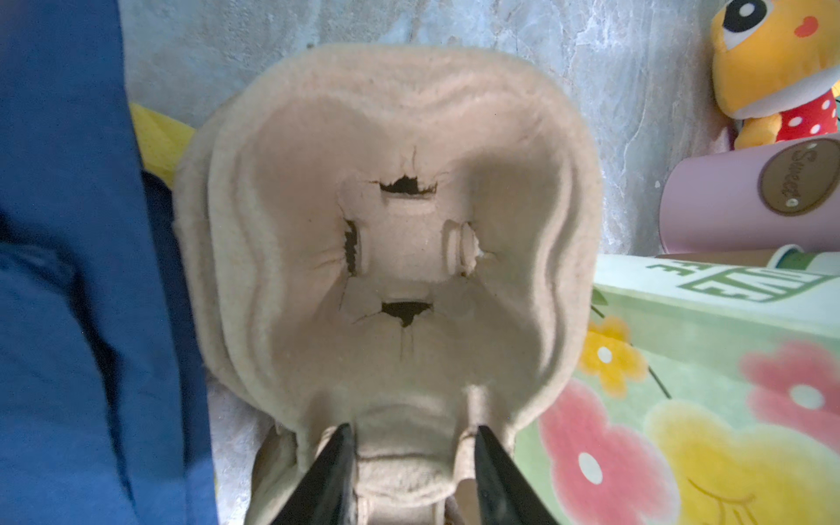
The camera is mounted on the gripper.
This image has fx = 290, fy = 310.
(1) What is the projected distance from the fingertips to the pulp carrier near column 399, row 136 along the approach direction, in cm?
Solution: The along-axis distance from the fingertips to the pulp carrier near column 399, row 136 works out to 2.5 cm.
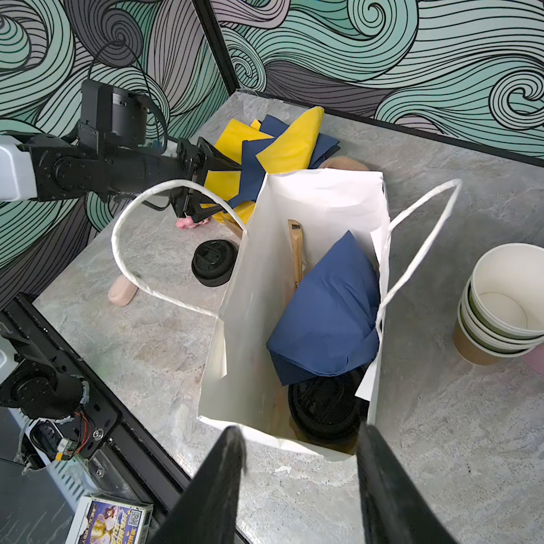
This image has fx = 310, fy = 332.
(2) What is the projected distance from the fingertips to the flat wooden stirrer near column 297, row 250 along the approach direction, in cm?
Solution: The along-axis distance from the fingertips to the flat wooden stirrer near column 297, row 250 works out to 27.7 cm.
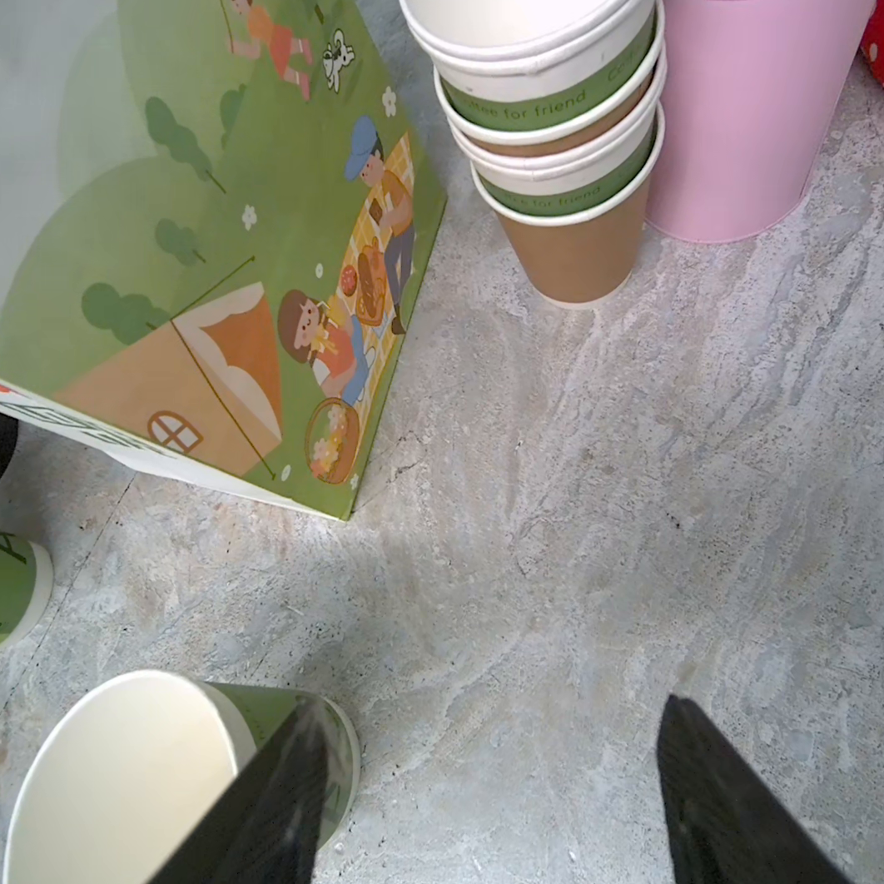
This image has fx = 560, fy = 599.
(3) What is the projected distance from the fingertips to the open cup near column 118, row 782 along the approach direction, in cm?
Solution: The along-axis distance from the fingertips to the open cup near column 118, row 782 works out to 6.0 cm.
